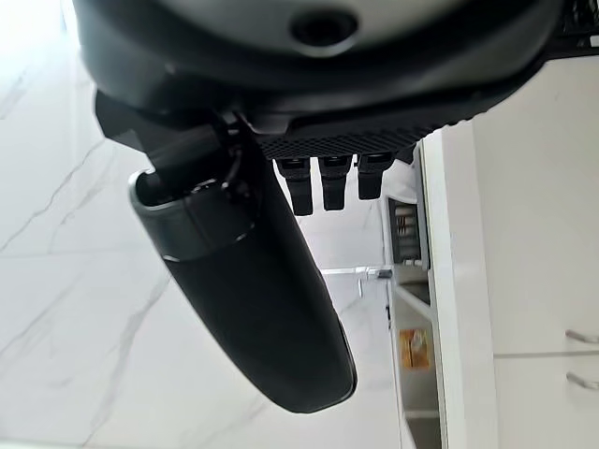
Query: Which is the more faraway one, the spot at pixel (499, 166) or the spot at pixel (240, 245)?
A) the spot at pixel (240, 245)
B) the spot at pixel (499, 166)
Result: B
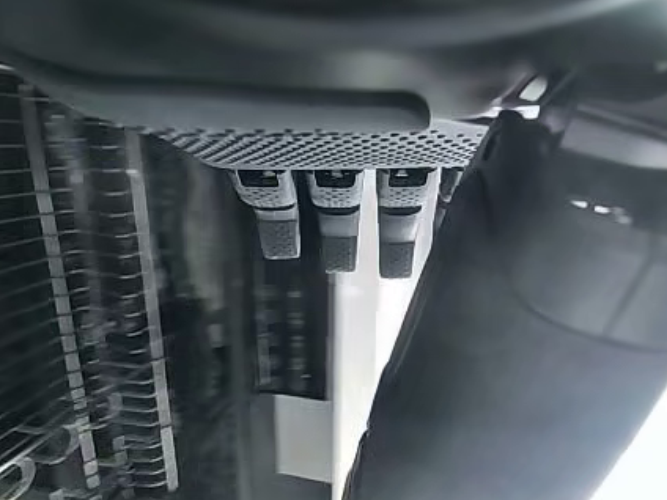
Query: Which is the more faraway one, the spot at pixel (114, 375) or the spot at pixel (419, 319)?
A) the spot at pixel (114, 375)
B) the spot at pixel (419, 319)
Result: A
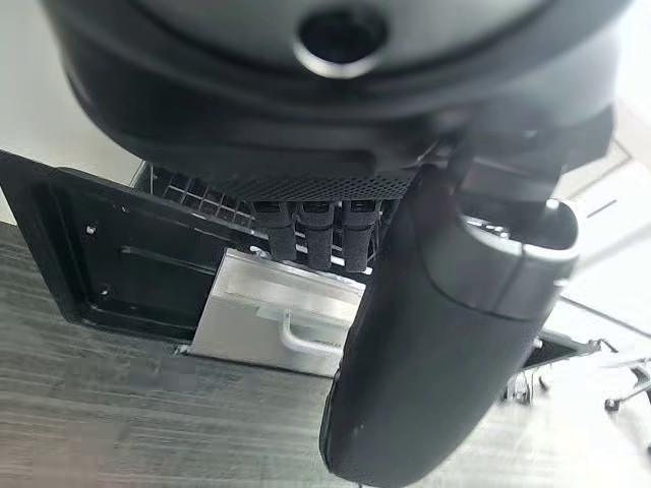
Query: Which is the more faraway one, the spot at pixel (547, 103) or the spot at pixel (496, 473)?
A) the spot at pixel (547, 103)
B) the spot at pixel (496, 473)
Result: B
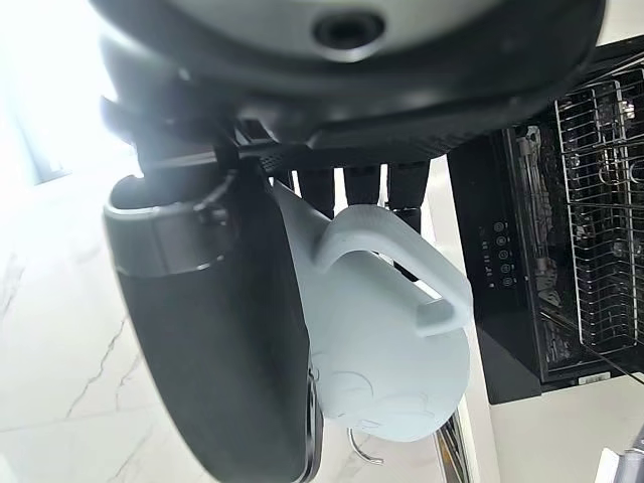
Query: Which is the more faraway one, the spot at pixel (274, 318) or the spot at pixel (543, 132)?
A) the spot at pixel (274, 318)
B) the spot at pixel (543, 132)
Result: B
